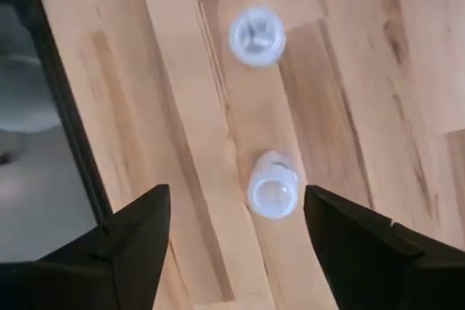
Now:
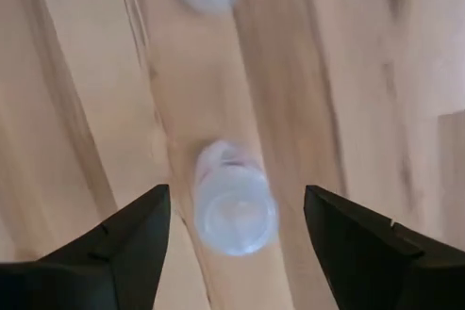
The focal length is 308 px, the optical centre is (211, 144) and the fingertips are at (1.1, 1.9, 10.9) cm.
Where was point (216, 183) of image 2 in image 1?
[261, 174]
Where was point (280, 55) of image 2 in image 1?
[312, 91]
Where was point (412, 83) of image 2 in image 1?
[419, 109]
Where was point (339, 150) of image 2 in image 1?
[361, 159]
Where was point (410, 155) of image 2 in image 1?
[423, 163]
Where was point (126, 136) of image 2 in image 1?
[210, 148]
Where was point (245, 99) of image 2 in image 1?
[289, 122]
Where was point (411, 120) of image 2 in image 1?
[421, 136]
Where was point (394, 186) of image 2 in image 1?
[411, 187]
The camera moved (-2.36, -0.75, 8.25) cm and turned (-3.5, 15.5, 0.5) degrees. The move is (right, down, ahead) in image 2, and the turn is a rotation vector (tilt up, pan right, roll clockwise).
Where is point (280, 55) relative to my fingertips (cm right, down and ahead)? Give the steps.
Match in image 1: (312, 91)
Lens distortion: small
Without the rotation = (312, 91) rotated by (3.5, -15.5, -0.5) degrees = (225, 74)
Disparity in x = 225 - 280 = -55 px
Pixels from centre = 225 - 211 = 14 px
Depth = (focal length * move right - pixels from centre * move ahead) / disparity = (308 * (-2.36) - 14 * 8.25) / (-55) = (-726.88 - 115.5) / (-55) = -842.38 / (-55) = 15.3 cm
Right of the camera = (x - centre x) * depth / focal length = (280 - 211) * 15.3 / 308 = 3.4 cm
Down from the camera = (y - centre y) * depth / focal length = (55 - 144) * 15.3 / 308 = -4.4 cm
From the fingertips = (right, down, depth) - fingertips = (3.4, -4.4, 15.3) - (1.1, 1.9, 10.9) = (2.3, -6.3, 4.4) cm
Between the fingers? no
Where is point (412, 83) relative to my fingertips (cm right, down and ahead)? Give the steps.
Match in image 1: (419, 109)
Lens distortion: small
Without the rotation = (419, 109) rotated by (3.5, -15.5, -0.5) degrees = (315, 94)
Disparity in x = 315 - 412 = -97 px
Pixels from centre = 315 - 211 = 104 px
Depth = (focal length * move right - pixels from centre * move ahead) / disparity = (308 * (-2.36) - 104 * 8.25) / (-97) = (-726.88 - 858) / (-97) = -1584.88 / (-97) = 16.3 cm
Right of the camera ≈ 10.8 cm
Down from the camera ≈ -3.3 cm
From the fingertips = (right, down, depth) - fingertips = (10.8, -3.3, 16.3) - (1.1, 1.9, 10.9) = (9.7, -5.2, 5.4) cm
Between the fingers? no
